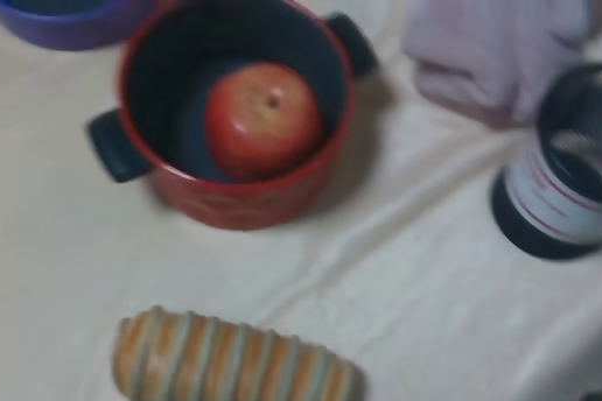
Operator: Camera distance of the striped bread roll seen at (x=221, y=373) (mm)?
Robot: 409 millimetres
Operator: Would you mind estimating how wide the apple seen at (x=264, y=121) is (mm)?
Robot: 71 millimetres
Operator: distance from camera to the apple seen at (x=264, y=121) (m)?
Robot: 0.429 metres
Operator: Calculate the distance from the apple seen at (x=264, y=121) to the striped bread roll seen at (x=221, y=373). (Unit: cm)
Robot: 15.3 centimetres
